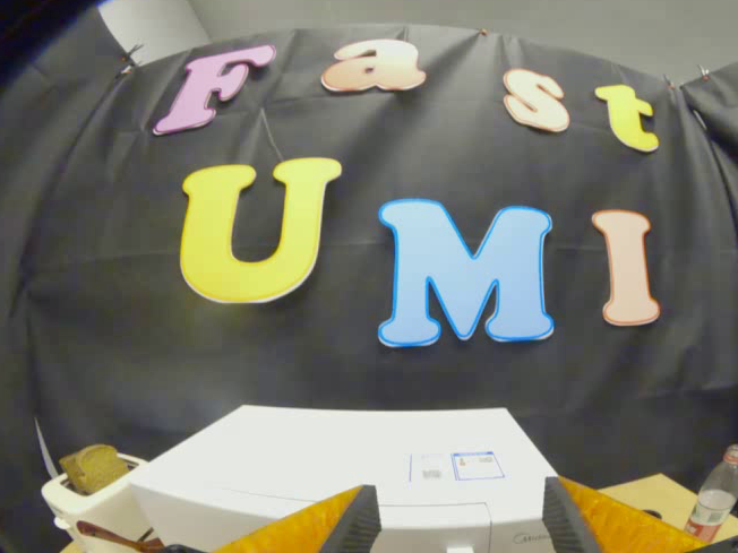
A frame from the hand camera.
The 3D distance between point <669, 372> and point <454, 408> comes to 514 millimetres.
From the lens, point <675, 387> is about 563 millimetres away.
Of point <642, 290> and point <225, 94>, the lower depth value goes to point <642, 290>.
